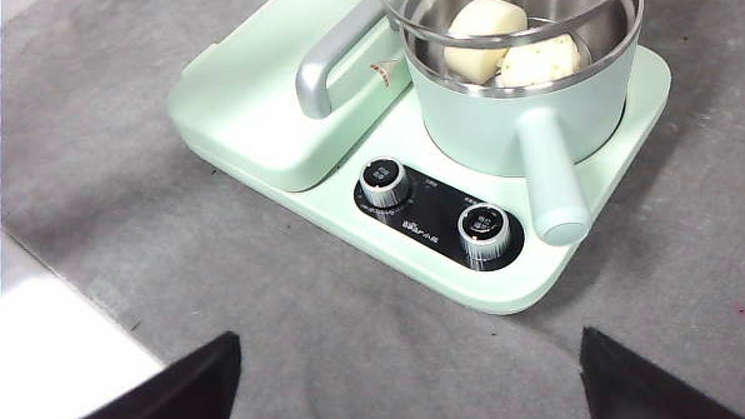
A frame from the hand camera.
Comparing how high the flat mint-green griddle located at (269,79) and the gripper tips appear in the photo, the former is higher.
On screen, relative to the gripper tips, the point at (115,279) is higher.
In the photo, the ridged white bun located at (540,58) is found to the right of the gripper.
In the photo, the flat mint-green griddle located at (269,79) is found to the left of the gripper.
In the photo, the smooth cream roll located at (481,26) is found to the right of the gripper.
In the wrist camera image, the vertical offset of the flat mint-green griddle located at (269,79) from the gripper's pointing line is 0.01 m up.
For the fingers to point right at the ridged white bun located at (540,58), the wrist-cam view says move up.
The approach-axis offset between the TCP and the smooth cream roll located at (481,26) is 0.30 m.
